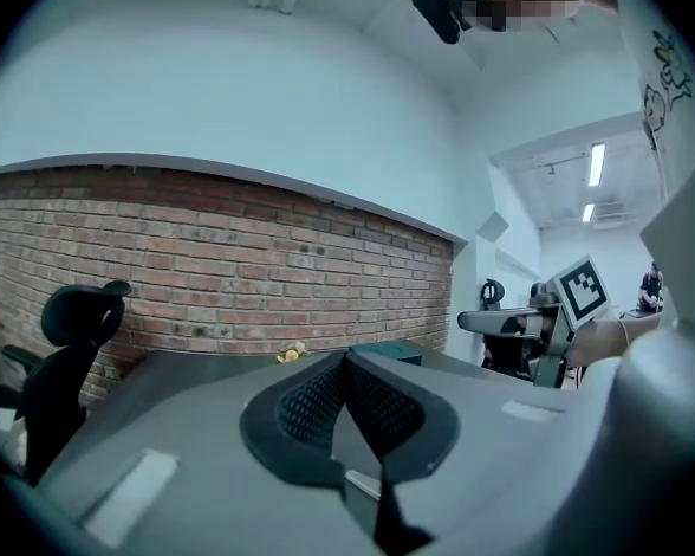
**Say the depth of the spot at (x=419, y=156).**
88.1 centimetres

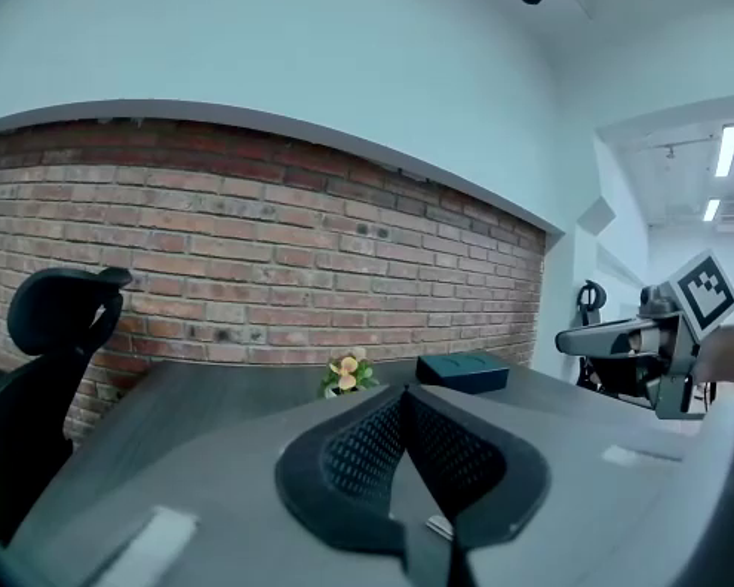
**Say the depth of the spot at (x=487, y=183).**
68.9 centimetres

